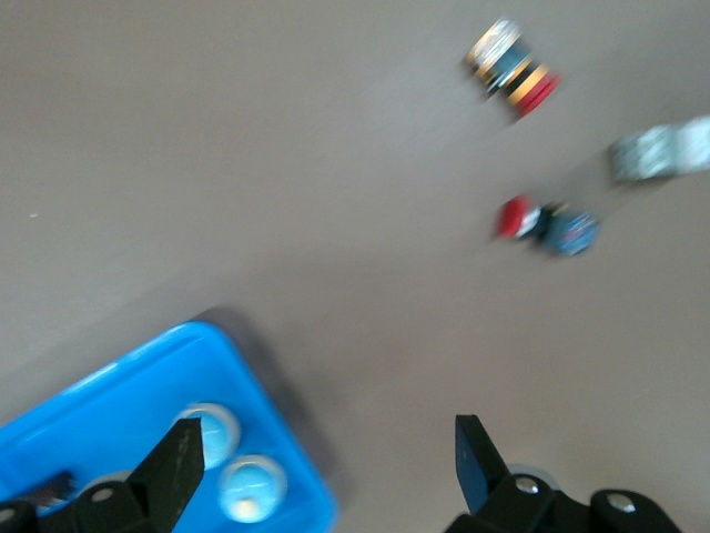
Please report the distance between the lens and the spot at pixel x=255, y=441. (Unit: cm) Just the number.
44.7
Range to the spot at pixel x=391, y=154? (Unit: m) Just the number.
0.403
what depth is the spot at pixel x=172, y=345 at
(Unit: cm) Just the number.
41.0
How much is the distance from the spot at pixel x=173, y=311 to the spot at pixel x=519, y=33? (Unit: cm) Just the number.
41.9
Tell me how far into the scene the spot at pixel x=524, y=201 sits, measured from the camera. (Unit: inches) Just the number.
15.4
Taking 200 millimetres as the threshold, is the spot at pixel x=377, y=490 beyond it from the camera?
yes
